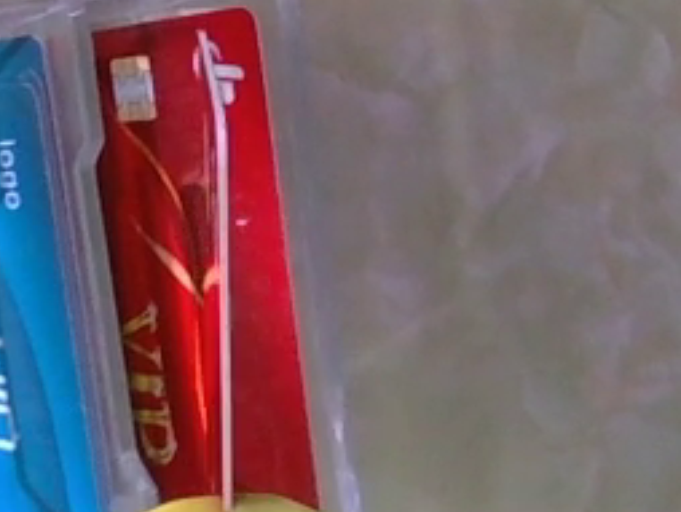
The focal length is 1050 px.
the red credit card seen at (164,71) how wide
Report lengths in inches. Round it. 1 in
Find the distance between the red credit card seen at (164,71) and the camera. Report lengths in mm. 164 mm
